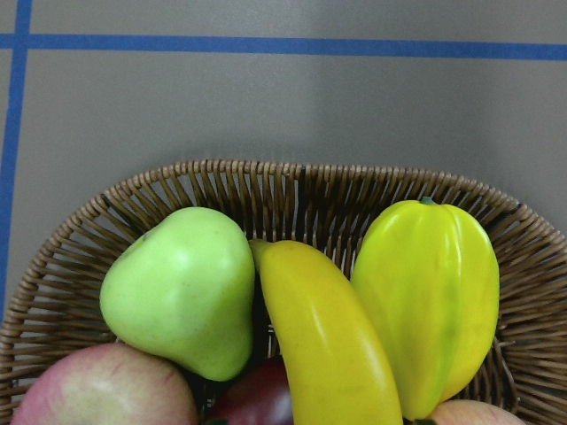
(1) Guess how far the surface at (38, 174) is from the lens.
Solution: 25.4 centimeters.
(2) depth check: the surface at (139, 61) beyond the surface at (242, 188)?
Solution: Yes.
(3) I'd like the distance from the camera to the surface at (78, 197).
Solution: 25.2 centimeters.
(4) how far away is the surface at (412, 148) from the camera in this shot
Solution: 24.5 centimeters.
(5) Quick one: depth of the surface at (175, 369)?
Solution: 19.4 centimeters.
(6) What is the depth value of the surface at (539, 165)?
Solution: 24.1 centimeters.
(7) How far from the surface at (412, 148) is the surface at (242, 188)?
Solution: 10.7 centimeters.
